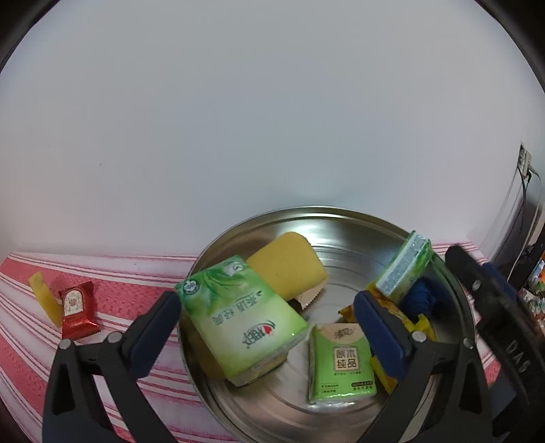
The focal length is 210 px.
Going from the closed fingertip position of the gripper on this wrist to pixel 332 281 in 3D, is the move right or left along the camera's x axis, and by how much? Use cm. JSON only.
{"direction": "right", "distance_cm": 7.6}

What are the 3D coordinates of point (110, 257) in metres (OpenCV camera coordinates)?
(-0.234, 0.039, 0.245)

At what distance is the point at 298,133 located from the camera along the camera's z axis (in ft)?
0.63

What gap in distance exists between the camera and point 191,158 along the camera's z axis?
0.666 ft

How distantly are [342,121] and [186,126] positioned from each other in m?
0.16

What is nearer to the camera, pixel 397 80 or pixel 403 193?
pixel 397 80

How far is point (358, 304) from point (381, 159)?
0.625 feet

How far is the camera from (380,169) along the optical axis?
8.67 inches

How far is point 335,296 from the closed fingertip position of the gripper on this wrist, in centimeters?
12.0

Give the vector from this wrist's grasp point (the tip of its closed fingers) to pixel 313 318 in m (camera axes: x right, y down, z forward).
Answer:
(0.046, 0.053, 0.062)

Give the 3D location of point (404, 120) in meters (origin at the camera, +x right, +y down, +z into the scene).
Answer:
(0.159, -0.128, 0.178)

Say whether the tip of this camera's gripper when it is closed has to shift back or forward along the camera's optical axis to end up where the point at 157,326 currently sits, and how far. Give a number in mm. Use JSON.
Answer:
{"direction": "back", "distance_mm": 56}

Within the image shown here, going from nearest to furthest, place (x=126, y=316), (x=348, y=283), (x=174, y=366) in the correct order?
1. (x=174, y=366)
2. (x=126, y=316)
3. (x=348, y=283)

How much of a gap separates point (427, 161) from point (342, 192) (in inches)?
5.38

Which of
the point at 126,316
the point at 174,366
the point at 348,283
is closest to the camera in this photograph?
the point at 174,366

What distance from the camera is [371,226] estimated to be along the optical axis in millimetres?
233

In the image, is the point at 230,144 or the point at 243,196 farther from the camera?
the point at 243,196

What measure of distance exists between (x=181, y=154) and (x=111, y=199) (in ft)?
0.41

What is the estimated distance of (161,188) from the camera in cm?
22.1

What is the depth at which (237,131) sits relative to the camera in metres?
0.19

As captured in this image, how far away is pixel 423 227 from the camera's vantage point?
287 mm

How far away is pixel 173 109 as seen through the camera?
166mm

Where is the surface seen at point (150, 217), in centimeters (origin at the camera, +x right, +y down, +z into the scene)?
(-15.4, -1.8, 24.2)

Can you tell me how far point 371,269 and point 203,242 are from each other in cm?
22.3

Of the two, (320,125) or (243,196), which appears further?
(243,196)

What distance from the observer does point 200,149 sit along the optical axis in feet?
0.65

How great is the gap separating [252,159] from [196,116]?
0.244 feet
